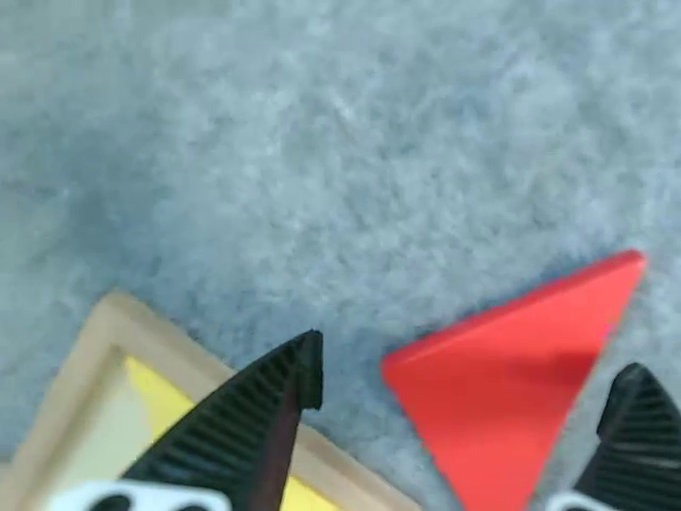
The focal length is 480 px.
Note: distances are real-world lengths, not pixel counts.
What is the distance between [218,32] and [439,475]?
137 mm

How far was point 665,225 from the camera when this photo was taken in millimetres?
113

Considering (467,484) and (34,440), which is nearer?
(467,484)

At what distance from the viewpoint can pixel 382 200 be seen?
4.87 inches

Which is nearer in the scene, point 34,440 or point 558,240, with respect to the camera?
point 558,240

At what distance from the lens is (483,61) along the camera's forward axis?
110 mm

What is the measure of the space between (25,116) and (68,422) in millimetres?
94

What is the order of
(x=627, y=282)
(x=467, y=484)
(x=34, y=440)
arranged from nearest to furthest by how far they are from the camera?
(x=627, y=282) < (x=467, y=484) < (x=34, y=440)

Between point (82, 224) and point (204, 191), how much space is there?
41 millimetres

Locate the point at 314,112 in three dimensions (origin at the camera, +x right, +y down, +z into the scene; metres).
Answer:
(-0.009, -0.036, 0.120)

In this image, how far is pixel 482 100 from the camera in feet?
0.369

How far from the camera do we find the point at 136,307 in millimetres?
143

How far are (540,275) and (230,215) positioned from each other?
0.083 m

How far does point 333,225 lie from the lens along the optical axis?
128mm

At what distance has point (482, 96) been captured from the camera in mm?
112

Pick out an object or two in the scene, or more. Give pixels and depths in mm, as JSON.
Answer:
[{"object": "desk", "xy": [374, 138], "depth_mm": 120}]

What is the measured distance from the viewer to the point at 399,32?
0.112 metres

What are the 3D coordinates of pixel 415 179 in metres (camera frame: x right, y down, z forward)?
(0.016, -0.019, 0.121)
